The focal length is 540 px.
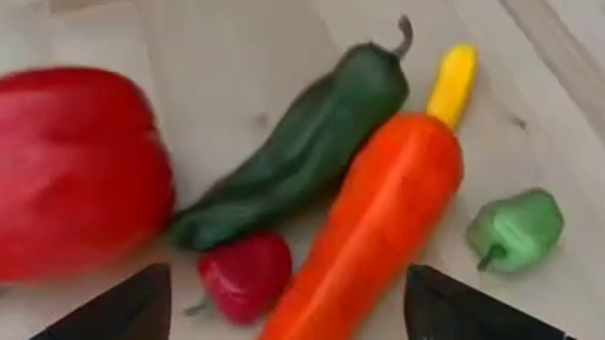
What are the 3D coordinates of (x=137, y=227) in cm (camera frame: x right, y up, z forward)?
(-5.8, -2.0, 18.2)

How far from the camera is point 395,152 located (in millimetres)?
207

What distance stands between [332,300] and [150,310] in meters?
0.112

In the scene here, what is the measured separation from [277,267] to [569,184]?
0.135m

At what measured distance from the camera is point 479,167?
0.247 meters

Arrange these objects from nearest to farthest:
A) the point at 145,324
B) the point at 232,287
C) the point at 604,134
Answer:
1. the point at 145,324
2. the point at 232,287
3. the point at 604,134

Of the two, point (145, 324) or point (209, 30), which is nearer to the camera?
point (145, 324)

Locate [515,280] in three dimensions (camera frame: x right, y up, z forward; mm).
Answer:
(83, -44, 221)

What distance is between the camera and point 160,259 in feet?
0.716

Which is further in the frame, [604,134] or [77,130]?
[604,134]

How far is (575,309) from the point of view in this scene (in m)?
0.217

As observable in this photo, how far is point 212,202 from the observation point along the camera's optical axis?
0.670 feet

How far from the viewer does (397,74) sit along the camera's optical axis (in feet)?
0.765

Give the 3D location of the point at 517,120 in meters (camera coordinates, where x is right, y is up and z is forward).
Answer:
(0.098, 0.022, 0.261)

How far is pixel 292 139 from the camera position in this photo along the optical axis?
218 mm

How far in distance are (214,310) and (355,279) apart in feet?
0.192

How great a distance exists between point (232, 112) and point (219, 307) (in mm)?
98

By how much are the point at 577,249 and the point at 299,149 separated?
120mm

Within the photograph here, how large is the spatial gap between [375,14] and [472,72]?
0.211 feet

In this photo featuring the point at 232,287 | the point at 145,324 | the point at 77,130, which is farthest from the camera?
the point at 232,287

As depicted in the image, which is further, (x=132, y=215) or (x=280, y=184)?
(x=280, y=184)

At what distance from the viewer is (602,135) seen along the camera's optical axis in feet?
0.847

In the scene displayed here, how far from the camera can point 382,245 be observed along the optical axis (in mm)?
197
